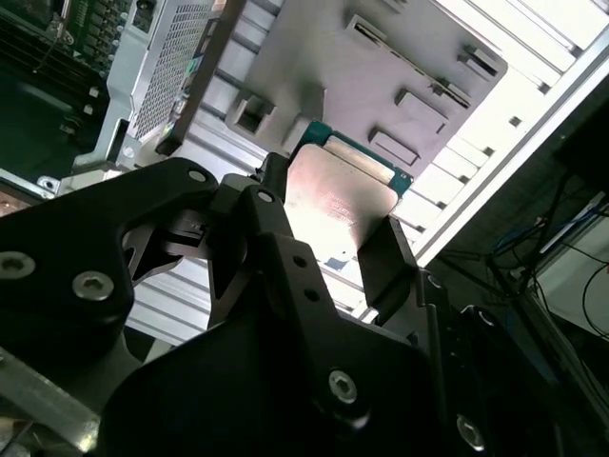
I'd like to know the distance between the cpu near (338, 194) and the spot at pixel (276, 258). roughly 6.6 cm
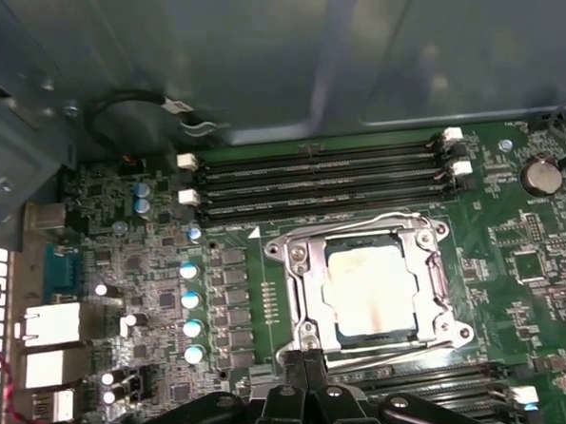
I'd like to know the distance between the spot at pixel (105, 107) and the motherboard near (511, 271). roughly 22.3 cm
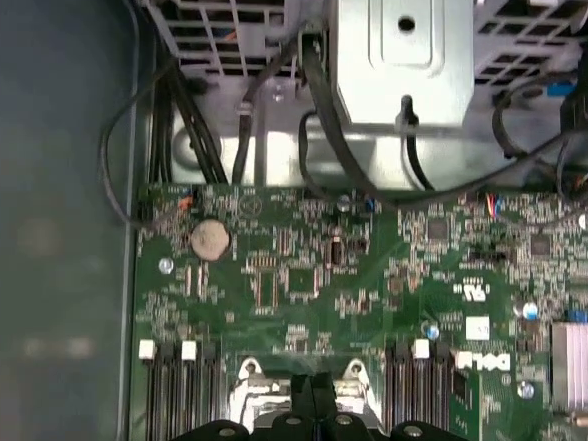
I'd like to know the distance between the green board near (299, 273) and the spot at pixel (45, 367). roughly 12.2 cm
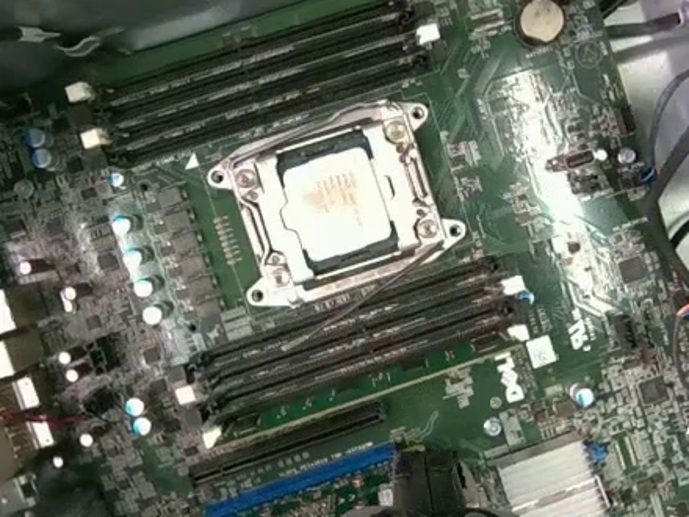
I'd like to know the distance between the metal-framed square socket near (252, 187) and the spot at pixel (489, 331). roughly 12.4 cm
